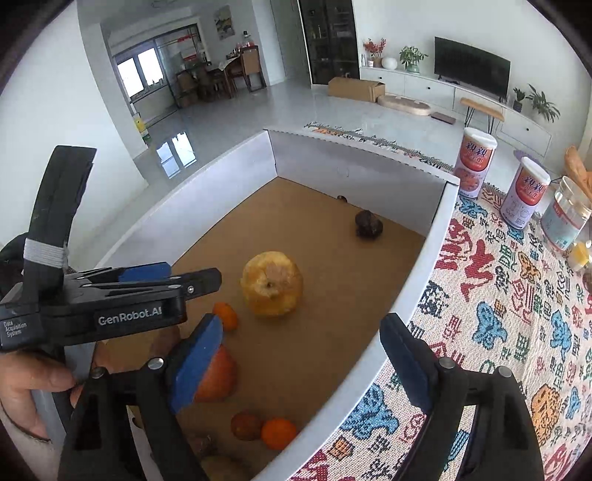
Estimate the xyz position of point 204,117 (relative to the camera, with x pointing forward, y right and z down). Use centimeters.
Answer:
(263.5, -135.0, -196.0)

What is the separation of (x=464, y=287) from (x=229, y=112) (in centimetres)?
322.4

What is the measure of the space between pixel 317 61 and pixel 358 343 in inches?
132.50

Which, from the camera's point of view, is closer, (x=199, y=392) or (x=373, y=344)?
(x=373, y=344)

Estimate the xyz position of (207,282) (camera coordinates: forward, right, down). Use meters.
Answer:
(0.136, -0.058, 0.018)

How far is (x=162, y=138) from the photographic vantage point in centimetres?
251.1

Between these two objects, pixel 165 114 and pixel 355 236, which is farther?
pixel 165 114

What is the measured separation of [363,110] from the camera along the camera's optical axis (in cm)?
191.5

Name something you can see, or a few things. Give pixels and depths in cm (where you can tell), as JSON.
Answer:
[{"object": "yellow apple", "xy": [272, 284], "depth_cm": 21.1}, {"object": "glass jar", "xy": [567, 219]}, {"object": "patterned cloth", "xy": [517, 333]}]

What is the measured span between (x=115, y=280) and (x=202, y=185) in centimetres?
19.3

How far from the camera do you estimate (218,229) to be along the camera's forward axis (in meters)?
0.343

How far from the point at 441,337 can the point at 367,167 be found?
0.224 meters

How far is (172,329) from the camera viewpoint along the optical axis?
22.1 centimetres

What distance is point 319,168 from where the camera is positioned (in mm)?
327

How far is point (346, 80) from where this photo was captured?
2.029 m

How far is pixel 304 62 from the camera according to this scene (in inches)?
121.85

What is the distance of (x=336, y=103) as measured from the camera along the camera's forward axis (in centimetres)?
211.7

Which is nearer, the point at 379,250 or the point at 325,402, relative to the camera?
the point at 325,402
